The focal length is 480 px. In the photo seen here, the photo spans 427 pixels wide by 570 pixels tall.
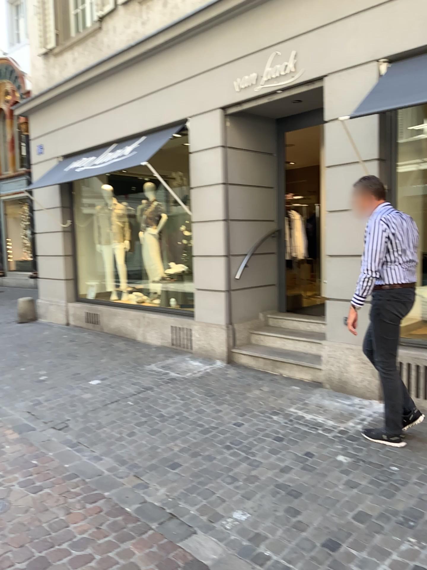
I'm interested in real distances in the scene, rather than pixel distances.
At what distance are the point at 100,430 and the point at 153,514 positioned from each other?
4.18 feet

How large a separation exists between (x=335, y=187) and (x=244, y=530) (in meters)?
2.98

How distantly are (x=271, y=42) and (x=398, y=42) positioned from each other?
1.37 meters

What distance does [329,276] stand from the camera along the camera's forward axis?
447cm

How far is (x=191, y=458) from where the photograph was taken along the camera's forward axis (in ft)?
10.7

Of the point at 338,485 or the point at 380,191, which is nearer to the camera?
the point at 338,485

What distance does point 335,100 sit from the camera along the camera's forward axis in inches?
167

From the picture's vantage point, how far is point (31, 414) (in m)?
4.11

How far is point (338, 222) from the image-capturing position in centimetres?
433

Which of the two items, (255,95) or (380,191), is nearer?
(380,191)

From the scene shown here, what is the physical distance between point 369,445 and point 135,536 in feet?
5.74

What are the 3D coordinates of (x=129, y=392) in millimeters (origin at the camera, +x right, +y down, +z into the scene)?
(-824, 1046, 4590)

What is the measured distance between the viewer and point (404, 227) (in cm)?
320

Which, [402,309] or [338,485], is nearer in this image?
[338,485]

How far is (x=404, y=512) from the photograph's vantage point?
257 centimetres

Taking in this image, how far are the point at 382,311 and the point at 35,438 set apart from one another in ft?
8.89

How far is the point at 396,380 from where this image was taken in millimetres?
3307

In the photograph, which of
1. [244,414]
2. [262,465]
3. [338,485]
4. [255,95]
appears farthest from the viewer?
[255,95]

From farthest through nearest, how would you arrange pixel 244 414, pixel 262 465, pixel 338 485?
pixel 244 414, pixel 262 465, pixel 338 485

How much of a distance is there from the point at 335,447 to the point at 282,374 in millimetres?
1640

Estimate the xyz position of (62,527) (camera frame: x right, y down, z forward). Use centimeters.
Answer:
(-80, 129, 251)

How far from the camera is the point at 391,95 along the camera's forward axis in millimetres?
3328

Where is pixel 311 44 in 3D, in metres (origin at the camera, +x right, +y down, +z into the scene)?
(0.89, -2.19, 4.38)
